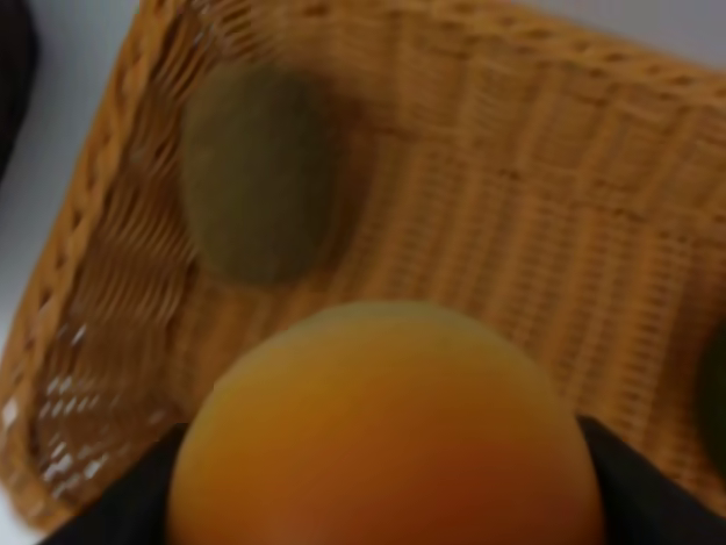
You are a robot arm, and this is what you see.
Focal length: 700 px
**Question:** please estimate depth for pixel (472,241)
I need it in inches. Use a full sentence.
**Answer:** From the viewpoint of this photo, pixel (472,241) is 10.9 inches away.

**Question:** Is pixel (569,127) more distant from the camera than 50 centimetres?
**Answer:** no

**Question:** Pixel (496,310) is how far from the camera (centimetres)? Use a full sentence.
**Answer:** From where the picture was taken, pixel (496,310) is about 27.2 centimetres away.

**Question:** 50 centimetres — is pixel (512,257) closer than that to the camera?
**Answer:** yes

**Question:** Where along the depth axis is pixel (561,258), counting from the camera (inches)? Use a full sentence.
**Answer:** Pixel (561,258) is at a depth of 10.8 inches.

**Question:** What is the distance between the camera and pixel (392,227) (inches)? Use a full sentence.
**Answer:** The depth of pixel (392,227) is 10.9 inches.

